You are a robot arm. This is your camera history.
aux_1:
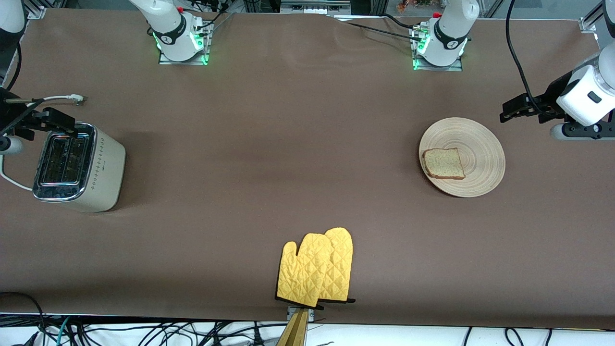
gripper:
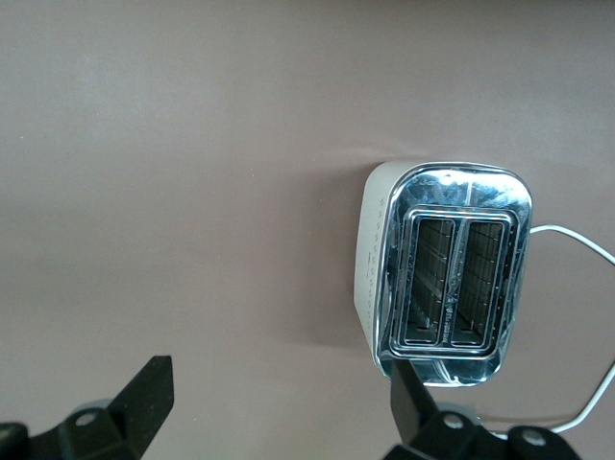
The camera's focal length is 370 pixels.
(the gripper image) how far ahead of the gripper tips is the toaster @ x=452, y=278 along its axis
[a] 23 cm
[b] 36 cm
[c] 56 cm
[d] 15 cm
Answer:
[a]
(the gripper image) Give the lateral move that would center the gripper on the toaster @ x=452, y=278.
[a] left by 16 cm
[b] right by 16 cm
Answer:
[b]
